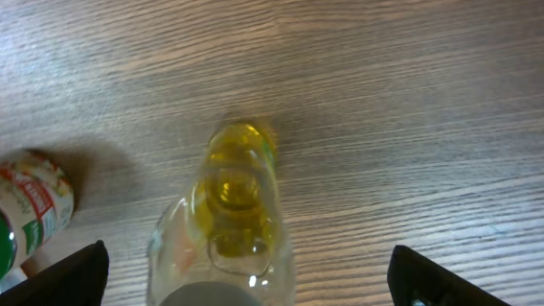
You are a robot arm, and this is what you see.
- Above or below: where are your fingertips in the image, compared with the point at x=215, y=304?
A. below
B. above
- B
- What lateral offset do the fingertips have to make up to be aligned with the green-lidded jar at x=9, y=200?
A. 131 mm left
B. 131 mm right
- A
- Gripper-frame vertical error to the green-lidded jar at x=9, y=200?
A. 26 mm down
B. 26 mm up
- A
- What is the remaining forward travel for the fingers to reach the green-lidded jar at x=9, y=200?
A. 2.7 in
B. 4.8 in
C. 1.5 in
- A
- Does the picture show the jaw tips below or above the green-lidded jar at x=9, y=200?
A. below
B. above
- A
